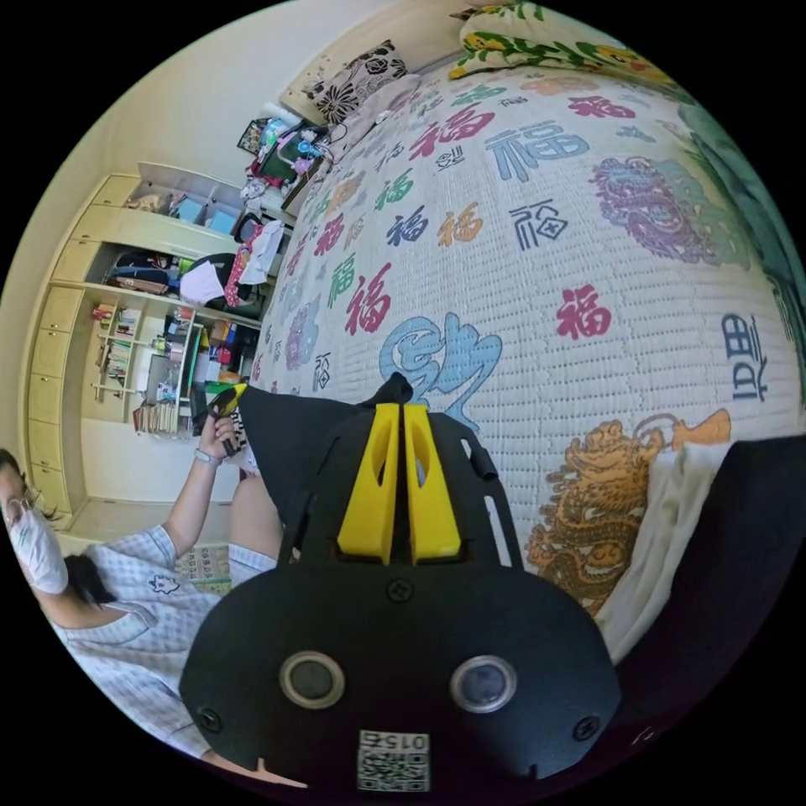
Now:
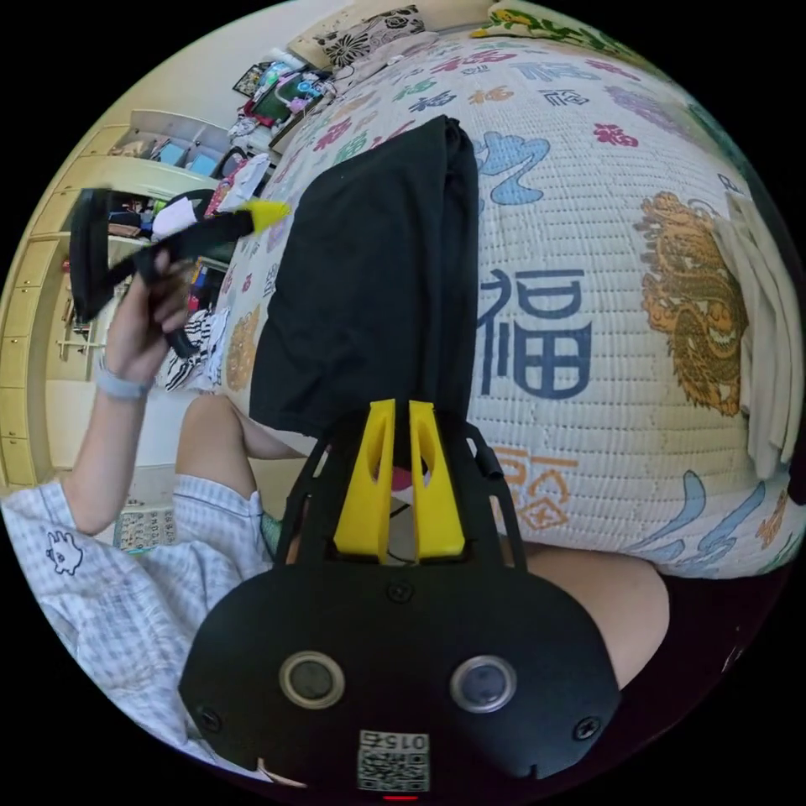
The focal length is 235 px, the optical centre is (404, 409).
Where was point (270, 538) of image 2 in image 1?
hidden
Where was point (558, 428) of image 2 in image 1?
hidden
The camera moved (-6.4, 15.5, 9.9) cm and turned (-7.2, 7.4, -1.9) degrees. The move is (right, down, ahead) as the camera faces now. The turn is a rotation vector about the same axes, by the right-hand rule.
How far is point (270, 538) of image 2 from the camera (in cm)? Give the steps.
In image 1: hidden, so can't triangulate
Estimated depth ≈ 31.6 cm
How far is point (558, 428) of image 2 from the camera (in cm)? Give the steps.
In image 1: hidden, so can't triangulate
Estimated depth ≈ 12.0 cm
